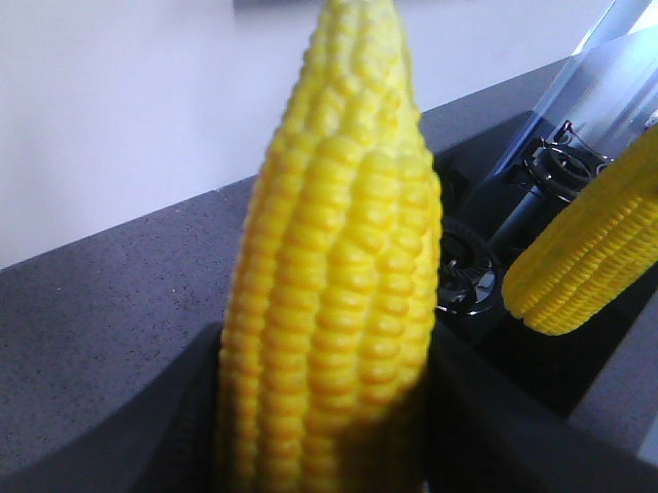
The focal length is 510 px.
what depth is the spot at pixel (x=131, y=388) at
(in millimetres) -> The distance from the camera to the spot at pixel (x=131, y=388) is 490 mm.
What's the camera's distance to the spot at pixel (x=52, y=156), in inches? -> The camera sees the spot at pixel (x=52, y=156) at a depth of 19.0 in.
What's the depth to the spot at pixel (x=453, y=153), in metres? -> From the viewpoint of this photo, the spot at pixel (x=453, y=153) is 0.914 m away.
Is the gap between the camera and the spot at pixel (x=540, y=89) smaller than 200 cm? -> yes
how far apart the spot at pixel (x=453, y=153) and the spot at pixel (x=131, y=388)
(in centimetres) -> The estimated distance from the spot at pixel (x=131, y=388) to the spot at pixel (x=453, y=153) is 66.4 cm.
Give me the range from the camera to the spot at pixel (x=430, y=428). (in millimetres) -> The camera is separated from the spot at pixel (x=430, y=428) by 72 mm.
